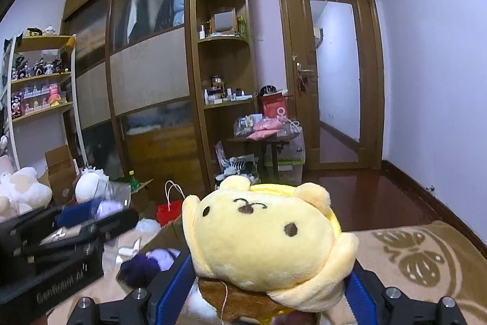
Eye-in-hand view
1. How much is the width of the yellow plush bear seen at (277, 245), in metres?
About 0.050 m.
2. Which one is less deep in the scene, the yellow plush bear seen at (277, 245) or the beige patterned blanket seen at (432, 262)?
The yellow plush bear.
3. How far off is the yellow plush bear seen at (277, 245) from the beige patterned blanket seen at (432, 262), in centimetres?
About 37.7 cm.
